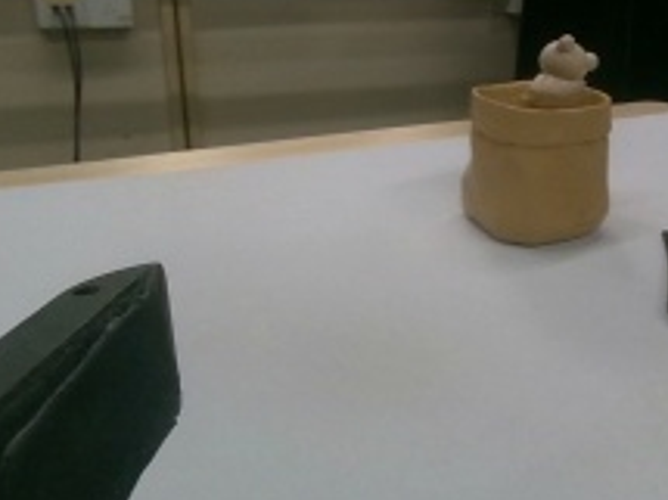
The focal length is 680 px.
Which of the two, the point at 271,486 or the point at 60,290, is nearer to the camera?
the point at 271,486

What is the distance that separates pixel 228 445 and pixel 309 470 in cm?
3.0

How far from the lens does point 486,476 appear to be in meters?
0.219

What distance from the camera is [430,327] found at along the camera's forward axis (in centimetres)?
29.6

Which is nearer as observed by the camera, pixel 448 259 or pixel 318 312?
pixel 318 312

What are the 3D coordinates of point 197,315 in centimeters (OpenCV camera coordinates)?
(-5.9, 2.9, 30.6)

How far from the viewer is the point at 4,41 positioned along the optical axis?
1.329 m

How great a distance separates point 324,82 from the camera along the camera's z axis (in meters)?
1.654

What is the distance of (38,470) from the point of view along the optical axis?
0.218ft

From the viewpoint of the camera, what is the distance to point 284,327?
0.297m

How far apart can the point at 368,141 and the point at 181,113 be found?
3.337 ft

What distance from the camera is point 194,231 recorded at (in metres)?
0.380

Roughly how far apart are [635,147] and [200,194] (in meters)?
0.341

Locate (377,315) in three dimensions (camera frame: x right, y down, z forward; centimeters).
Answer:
(2.0, 2.9, 30.4)

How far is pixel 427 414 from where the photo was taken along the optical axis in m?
0.246

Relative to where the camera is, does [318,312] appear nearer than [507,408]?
No

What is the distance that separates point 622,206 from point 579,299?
13.0 cm

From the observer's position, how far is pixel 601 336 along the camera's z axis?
0.944ft

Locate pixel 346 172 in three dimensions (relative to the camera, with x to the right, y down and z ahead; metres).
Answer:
(0.010, -0.053, 0.463)

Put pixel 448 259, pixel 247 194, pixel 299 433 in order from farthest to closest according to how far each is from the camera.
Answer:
pixel 247 194
pixel 448 259
pixel 299 433

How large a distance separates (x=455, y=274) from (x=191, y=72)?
1.289 m

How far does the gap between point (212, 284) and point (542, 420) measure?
0.166 m

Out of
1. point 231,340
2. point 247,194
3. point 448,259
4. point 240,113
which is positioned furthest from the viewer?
point 240,113
